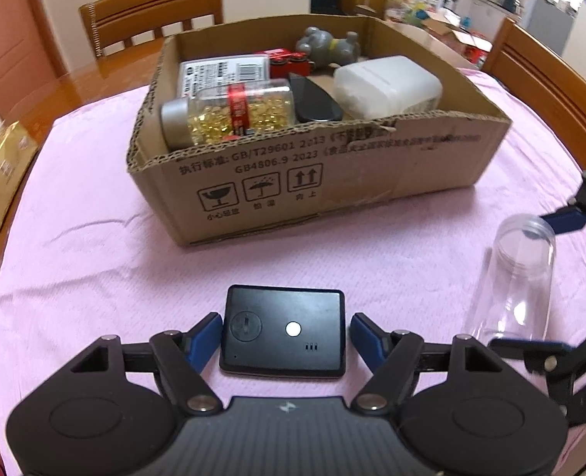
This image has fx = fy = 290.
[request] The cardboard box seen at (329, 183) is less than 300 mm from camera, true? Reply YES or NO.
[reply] YES.
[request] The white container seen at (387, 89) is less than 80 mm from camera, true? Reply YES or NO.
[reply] NO.
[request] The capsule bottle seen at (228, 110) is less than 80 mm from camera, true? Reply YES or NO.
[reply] NO.
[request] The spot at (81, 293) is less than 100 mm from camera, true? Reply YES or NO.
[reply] NO.
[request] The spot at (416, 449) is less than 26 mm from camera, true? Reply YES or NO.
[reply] NO.
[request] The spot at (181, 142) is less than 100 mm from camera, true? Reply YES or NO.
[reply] NO.
